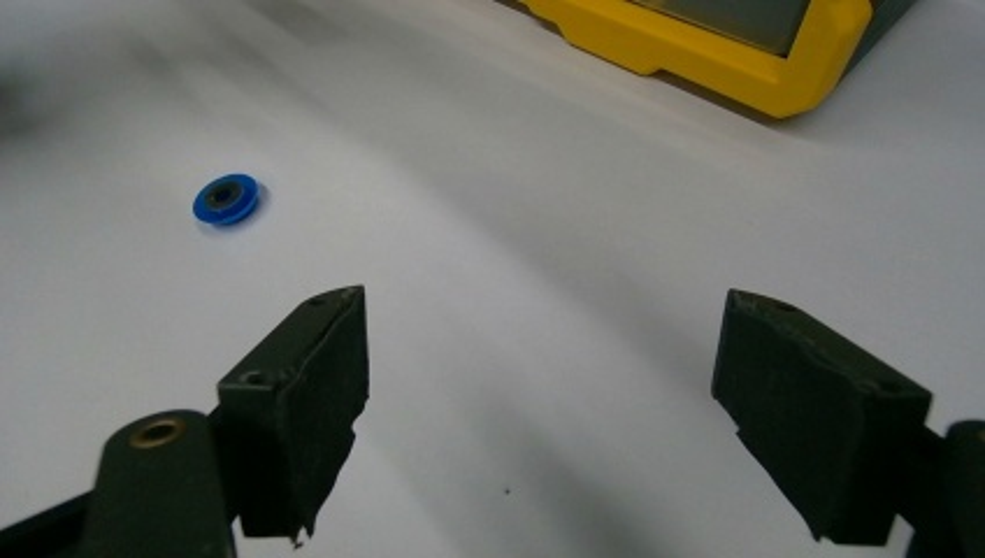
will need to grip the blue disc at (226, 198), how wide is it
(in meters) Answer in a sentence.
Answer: The physical width of the blue disc at (226, 198) comes out to 0.027m.
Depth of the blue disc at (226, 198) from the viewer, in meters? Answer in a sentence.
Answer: From the viewpoint of this photo, the blue disc at (226, 198) is 0.227m away.
